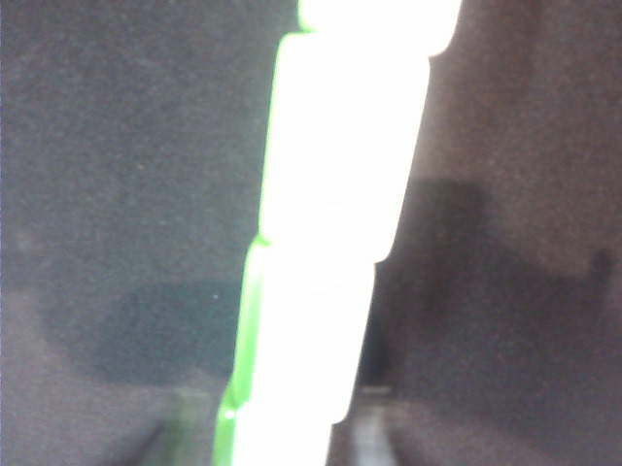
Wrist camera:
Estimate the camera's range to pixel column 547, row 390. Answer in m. 0.131
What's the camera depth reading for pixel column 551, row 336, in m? 0.126
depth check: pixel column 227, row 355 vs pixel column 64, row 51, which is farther pixel column 227, row 355
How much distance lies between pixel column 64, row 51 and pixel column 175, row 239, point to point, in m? 0.054
